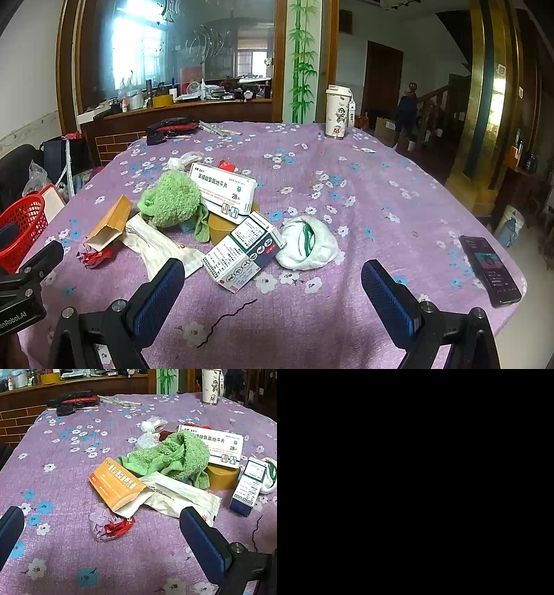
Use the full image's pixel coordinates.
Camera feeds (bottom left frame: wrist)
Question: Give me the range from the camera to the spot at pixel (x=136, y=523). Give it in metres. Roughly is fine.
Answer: Around 0.23 m.

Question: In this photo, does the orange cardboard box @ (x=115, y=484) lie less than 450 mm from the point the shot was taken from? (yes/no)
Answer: Yes.

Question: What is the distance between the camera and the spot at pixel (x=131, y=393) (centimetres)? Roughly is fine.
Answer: Around 92 cm.

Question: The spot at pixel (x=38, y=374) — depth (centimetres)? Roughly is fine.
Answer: Around 80 cm.

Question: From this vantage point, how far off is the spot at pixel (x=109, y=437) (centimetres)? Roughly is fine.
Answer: Around 43 cm.

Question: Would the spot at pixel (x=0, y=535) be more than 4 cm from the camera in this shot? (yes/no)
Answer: Yes.

